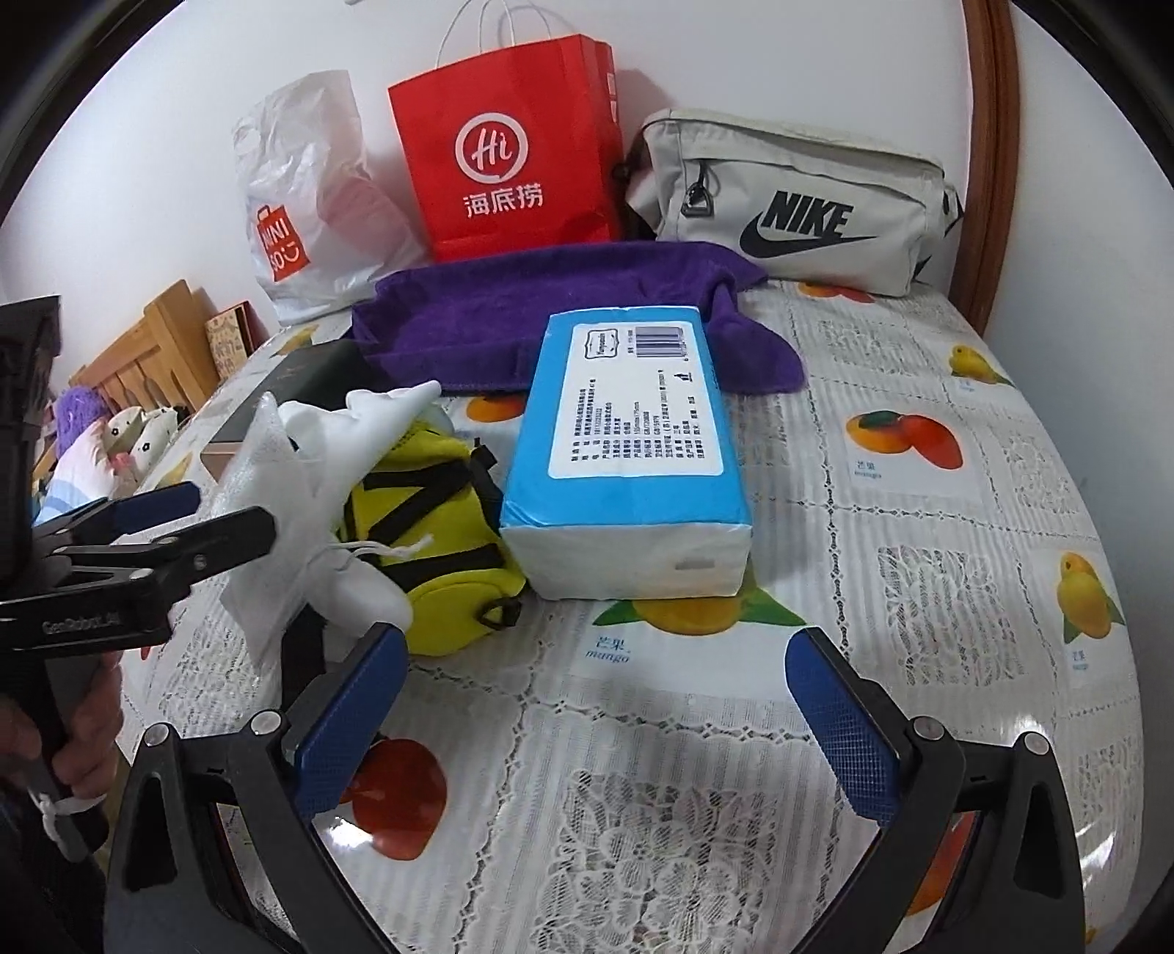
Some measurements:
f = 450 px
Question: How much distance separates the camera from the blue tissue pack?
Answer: Maybe 6.1 inches.

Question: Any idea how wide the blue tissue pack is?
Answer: Best guess: 3.3 inches.

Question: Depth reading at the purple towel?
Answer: Close to 14.9 inches.

